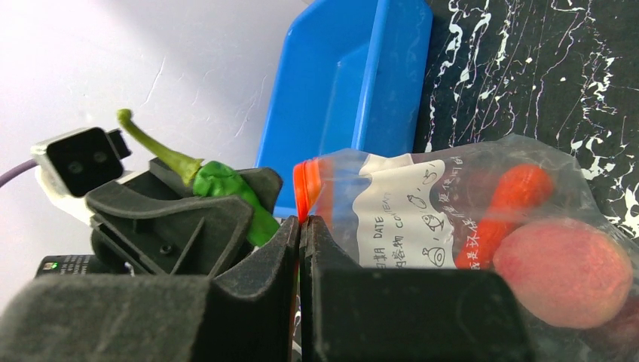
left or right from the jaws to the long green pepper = left
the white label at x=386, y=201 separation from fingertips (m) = 0.056
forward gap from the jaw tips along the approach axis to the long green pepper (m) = 0.032
